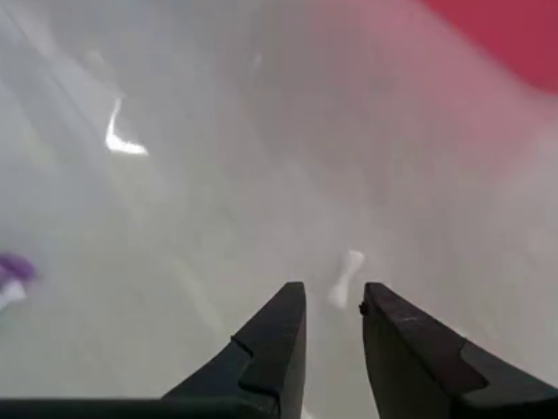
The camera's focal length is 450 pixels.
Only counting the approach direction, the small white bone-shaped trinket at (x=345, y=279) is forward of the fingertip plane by 7.4 cm.
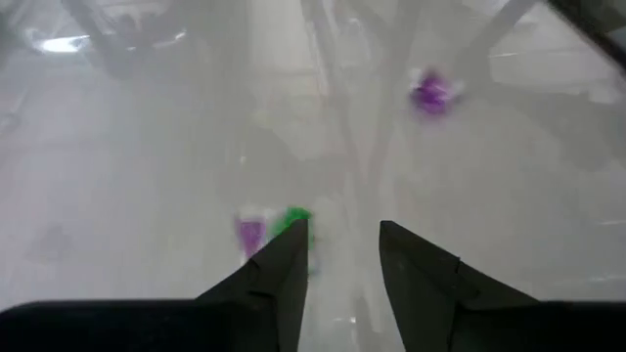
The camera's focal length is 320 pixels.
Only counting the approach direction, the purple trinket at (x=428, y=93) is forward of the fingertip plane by 12.4 cm.
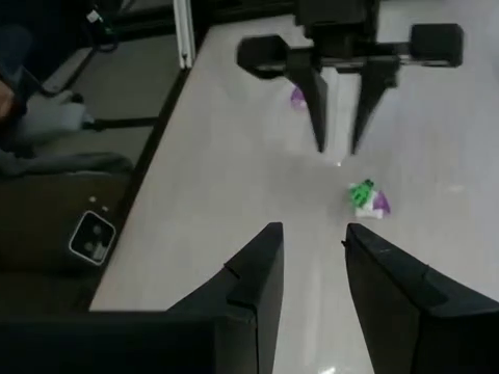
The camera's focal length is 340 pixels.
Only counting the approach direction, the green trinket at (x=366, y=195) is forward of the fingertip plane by 19.4 cm.
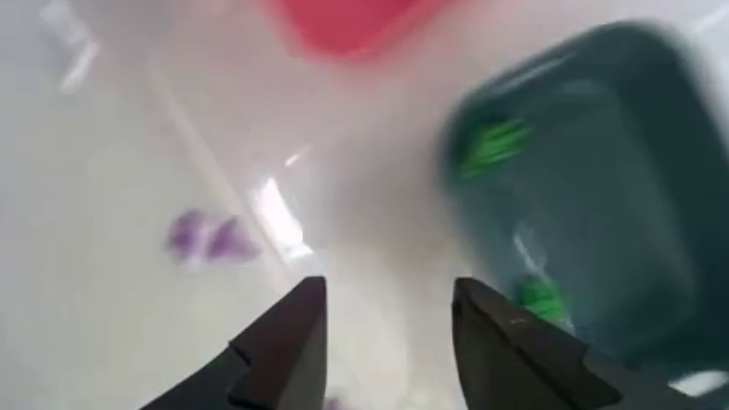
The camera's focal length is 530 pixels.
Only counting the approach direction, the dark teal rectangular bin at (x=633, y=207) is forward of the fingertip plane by 14.1 cm.
